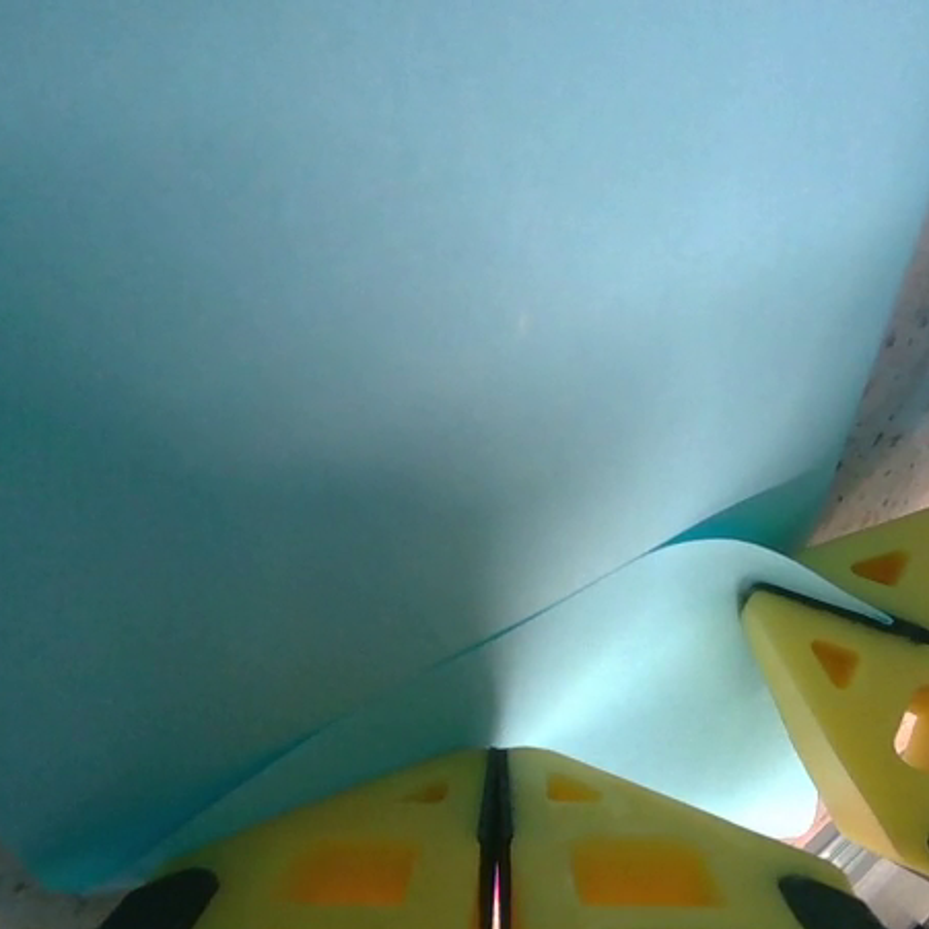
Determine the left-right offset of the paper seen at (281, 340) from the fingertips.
0.014m left

